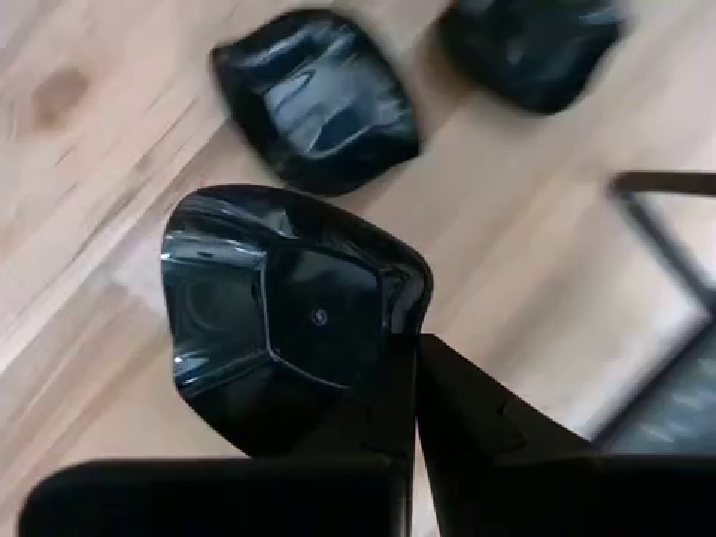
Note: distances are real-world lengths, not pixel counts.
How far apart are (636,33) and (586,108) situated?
0.053 metres

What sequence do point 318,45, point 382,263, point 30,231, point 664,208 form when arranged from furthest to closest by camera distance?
point 664,208
point 30,231
point 318,45
point 382,263

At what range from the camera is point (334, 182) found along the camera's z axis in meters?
0.258

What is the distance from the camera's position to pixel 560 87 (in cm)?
25.5

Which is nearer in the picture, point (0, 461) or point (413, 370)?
point (413, 370)

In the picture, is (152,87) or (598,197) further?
(598,197)

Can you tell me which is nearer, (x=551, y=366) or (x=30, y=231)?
(x=30, y=231)

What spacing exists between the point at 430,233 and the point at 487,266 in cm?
4.2

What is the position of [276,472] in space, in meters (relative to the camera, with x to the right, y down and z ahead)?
(-0.006, 0.015, 0.035)

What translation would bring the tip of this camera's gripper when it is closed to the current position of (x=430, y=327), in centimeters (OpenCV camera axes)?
(3.0, 1.7, 18.6)

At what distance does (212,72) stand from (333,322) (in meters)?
0.191

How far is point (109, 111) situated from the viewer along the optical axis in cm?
24.5

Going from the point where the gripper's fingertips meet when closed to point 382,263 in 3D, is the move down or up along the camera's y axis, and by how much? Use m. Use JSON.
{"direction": "up", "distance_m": 0.020}

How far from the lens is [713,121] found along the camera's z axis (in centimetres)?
30.2

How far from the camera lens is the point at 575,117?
286 mm

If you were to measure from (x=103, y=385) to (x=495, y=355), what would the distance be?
23.2 centimetres

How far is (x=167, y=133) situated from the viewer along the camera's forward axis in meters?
0.251

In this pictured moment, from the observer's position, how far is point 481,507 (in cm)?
6.0

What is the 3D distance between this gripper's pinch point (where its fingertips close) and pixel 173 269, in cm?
6.4

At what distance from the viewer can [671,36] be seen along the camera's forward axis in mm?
287

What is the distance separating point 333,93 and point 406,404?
7.87 inches

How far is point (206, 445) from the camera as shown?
285mm

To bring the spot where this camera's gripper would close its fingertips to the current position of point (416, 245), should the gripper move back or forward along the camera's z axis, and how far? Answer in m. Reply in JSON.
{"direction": "forward", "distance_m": 0.176}

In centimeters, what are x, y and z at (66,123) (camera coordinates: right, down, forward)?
(-14.5, -7.3, 24.3)

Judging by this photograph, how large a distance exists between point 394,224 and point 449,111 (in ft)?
0.235

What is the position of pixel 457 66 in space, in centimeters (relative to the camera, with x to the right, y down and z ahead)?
(5.5, -11.3, 26.6)

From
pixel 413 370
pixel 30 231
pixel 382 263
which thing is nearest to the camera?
pixel 413 370
